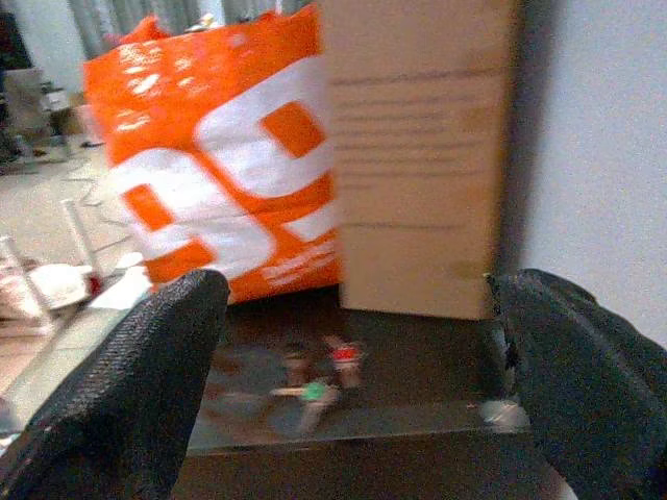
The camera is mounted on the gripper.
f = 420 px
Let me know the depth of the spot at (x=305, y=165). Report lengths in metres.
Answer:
0.470 metres
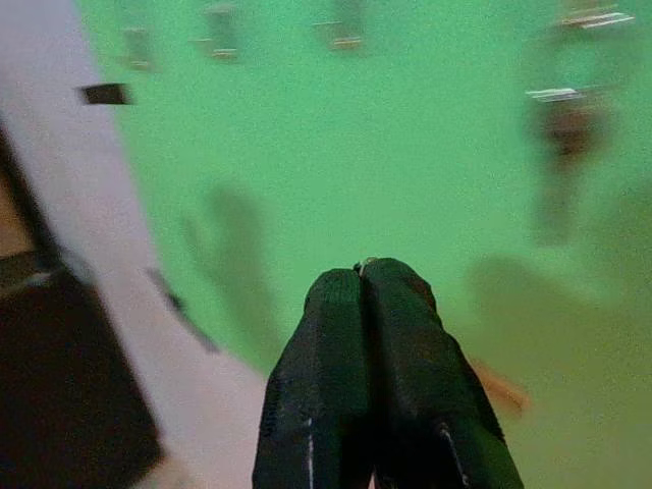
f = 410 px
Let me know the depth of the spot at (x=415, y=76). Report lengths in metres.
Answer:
0.162 metres
